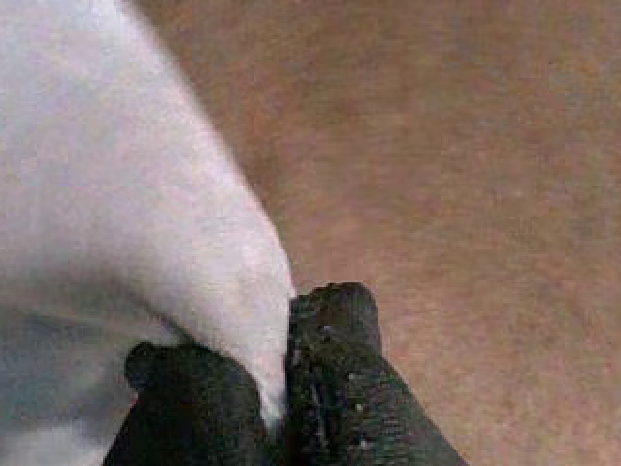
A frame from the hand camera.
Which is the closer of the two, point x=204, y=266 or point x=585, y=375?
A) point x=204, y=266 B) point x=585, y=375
A
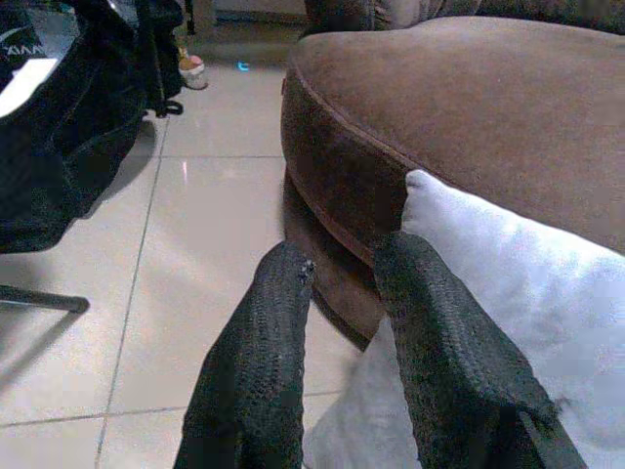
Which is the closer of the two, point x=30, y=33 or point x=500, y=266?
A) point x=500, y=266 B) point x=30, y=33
A
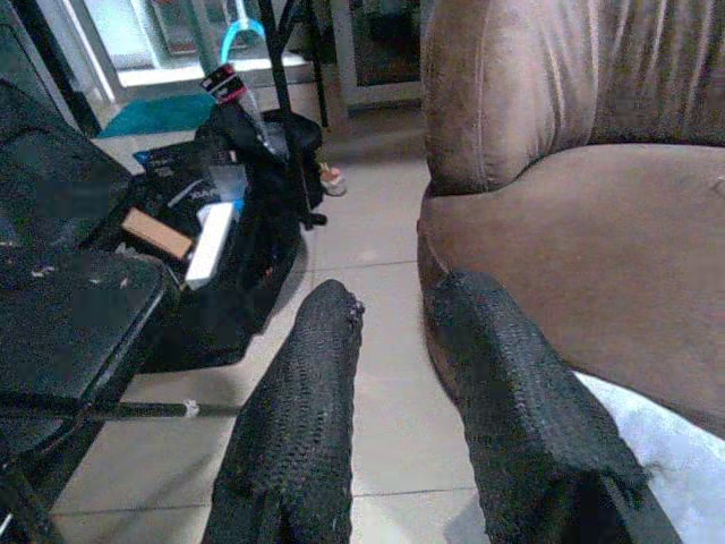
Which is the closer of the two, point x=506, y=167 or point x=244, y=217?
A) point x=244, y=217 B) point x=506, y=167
B
